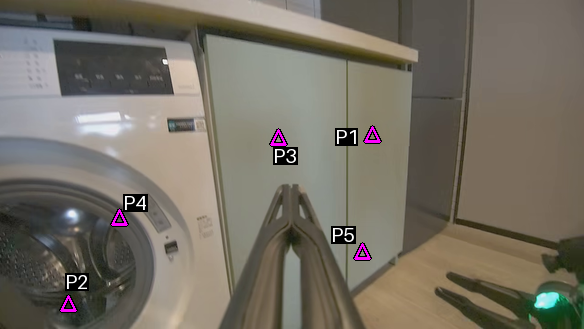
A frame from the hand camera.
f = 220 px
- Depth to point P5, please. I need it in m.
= 0.797
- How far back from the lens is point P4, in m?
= 0.356
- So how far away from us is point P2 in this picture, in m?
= 0.327
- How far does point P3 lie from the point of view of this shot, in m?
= 0.512
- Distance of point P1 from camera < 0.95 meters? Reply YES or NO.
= YES
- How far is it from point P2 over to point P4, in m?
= 0.154
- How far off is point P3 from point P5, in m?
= 0.548
